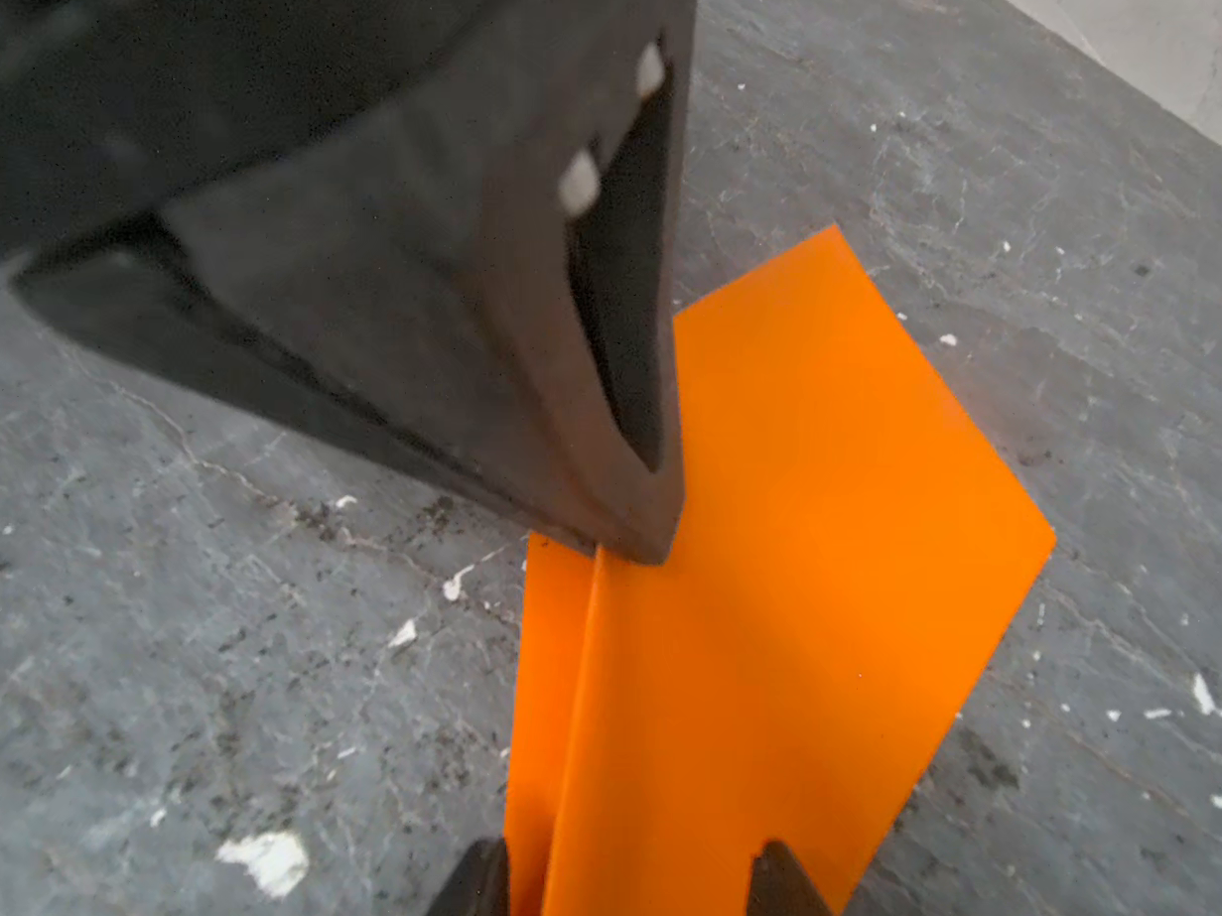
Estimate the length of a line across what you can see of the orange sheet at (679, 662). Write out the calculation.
Actual span ≈ 8.5 cm
Edges: (528, 573), (908, 796)
Span in the image = √((908 - 528)² + (796 - 573)²) = 441 px
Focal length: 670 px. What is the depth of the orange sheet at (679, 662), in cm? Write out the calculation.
Distance = focal length × actual span / span in the image = 670 × 8.5 / 441 = 12.9 cm
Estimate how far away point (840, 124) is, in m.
0.274
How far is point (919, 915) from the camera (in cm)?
12.2
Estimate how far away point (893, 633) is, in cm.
14.8
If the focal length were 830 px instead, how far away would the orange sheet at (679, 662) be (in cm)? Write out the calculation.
Distance = focal length × actual span / span in the image = 830 × 8.5 / 441 = 16.0 cm
